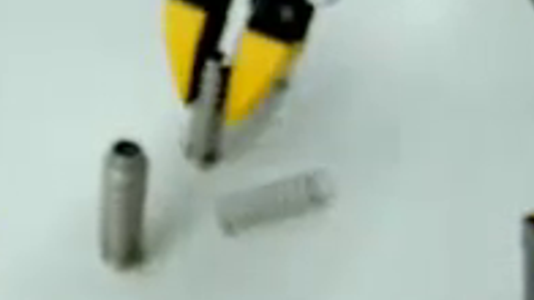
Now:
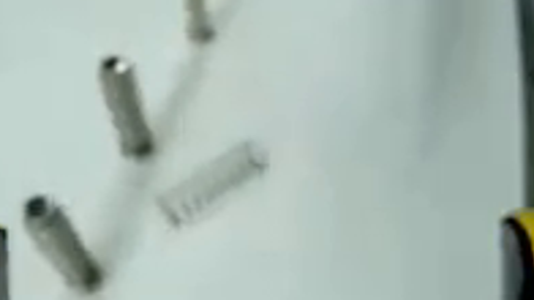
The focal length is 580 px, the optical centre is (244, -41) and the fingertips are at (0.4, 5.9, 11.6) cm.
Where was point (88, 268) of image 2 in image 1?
[133, 246]
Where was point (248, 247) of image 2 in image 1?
[302, 266]
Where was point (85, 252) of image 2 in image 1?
[141, 227]
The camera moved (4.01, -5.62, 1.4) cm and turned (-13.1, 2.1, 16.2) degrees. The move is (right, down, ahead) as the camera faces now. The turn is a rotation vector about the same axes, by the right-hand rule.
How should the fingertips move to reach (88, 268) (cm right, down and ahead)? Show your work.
In image 1: (133, 246)
Lens distortion: too large to triangulate
Depth by eye ≈ 20.4 cm
Right of the camera ≈ -6.3 cm
Down from the camera ≈ 12.5 cm
From the fingertips = (right, down, depth) − fingertips = (-6.3, 12.5, 20.4) − (0.4, 5.9, 11.6) = (-6.7, 6.6, 8.8) cm
Is that point where the fingertips would close? no
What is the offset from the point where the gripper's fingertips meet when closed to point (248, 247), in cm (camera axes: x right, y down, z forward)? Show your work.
In image 1: (302, 266)
Lens distortion: noticeable, but triangulation still works here
With the camera's turn undone = (302, 266) rotated by (13.1, -2.1, -16.2) degrees = (335, 90)
Disparity in y = 90 − 247 = -157 px
Pixels from centre = 90 − (-41) = 131 px
Depth = (focal length × move down − pixels from centre × move ahead) ÷ disparity = (580 × (-5.62) − 131 × 1.4) ÷ (-157) = (-3259.6 − 183.4) ÷ (-157) = -3443 ÷ (-157) = 21.9 cm
Right of the camera ≈ 0.1 cm
Down from the camera ≈ 11.9 cm
From the fingertips = (right, down, depth) − fingertips = (0.1, 11.9, 21.9) − (0.4, 5.9, 11.6) = (-0.3, 6.0, 10.3) cm
Is that point where the fingertips would close? no
